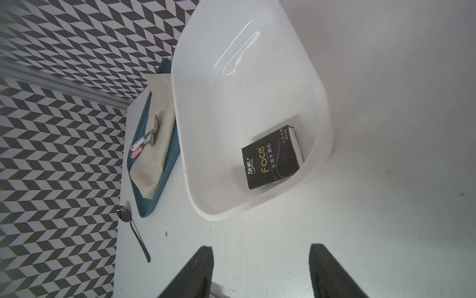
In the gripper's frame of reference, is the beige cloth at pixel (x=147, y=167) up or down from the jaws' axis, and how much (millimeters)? down by 106
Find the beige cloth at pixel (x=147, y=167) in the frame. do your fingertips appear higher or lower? lower
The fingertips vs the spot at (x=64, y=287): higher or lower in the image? higher
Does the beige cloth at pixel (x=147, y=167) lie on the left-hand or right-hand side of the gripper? left
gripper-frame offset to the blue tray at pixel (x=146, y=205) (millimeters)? left by 233, down by 182 and forward by 229
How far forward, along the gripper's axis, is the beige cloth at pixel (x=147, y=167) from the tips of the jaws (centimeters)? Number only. 26.2
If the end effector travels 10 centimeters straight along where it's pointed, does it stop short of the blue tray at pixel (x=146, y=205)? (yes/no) yes
